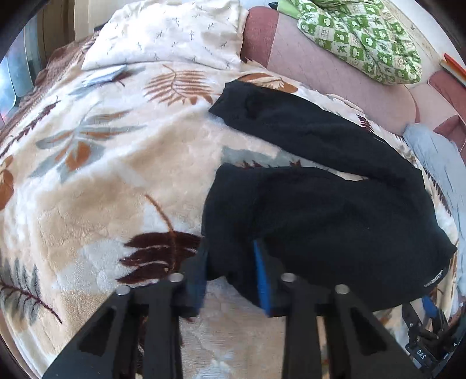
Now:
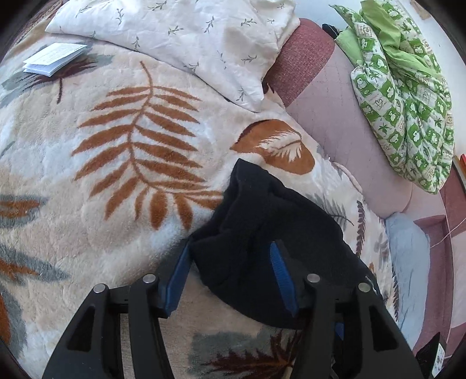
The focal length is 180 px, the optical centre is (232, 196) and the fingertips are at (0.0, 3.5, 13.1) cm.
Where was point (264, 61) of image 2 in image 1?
[233, 43]
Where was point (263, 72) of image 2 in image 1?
[236, 49]
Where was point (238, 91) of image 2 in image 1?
[224, 63]
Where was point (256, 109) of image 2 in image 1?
[240, 69]
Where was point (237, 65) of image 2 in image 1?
[217, 49]
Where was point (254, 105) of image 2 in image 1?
[237, 67]
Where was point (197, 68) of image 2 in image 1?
[195, 58]
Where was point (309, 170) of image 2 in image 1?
[293, 92]
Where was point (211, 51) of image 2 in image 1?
[199, 48]
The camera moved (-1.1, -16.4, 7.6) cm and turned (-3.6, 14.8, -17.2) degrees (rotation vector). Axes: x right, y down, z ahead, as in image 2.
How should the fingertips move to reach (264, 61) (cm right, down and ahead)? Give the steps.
Match in image 1: (233, 43)
Lens distortion: too large to triangulate
Depth: about 20.0 cm
Right of the camera: about 4.7 cm
Down from the camera: about -19.2 cm
From the fingertips = (right, down, depth) - fingertips = (4.7, -19.2, 20.0) - (0.0, 3.5, 13.1) = (4.7, -22.7, 6.9) cm
If I closed now, would that point be between the fingertips? no
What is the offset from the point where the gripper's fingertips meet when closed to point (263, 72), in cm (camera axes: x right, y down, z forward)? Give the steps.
Match in image 1: (236, 49)
Lens distortion: too large to triangulate
Depth: about 21.2 cm
Right of the camera: about 4.5 cm
Down from the camera: about -18.0 cm
From the fingertips = (right, down, depth) - fingertips = (4.5, -18.0, 21.2) - (0.0, 3.5, 13.1) = (4.5, -21.5, 8.1) cm
If I closed now, would that point be between the fingertips? no
